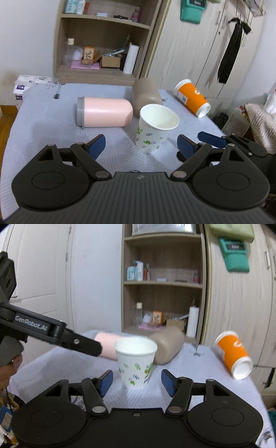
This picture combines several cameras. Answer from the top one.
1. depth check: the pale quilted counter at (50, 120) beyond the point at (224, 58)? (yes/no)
no
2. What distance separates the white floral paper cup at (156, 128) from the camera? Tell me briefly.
Looks like 20 cm.
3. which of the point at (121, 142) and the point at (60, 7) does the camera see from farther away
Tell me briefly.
The point at (60, 7), by depth.
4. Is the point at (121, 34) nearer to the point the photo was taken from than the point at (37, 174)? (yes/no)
no
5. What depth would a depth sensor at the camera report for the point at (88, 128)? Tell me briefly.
I'd estimate 26 cm.
